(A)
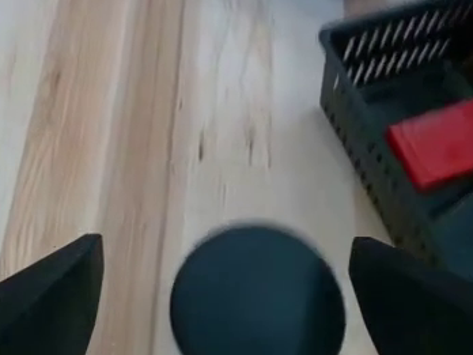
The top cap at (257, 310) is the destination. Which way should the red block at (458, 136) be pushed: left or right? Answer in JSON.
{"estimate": "left"}
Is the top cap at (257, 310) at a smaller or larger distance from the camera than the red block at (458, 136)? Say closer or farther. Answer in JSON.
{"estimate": "closer"}
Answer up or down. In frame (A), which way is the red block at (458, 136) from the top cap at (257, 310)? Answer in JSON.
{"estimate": "up"}
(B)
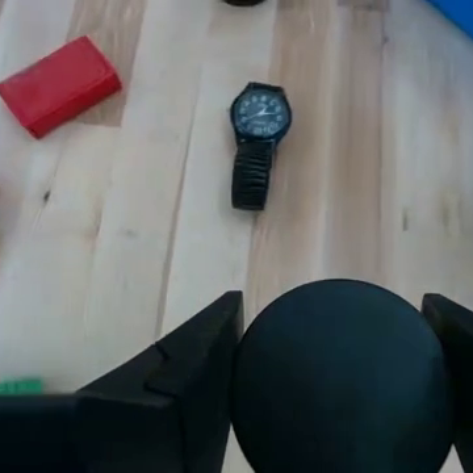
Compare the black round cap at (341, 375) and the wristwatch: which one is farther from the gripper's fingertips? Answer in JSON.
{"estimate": "wristwatch"}
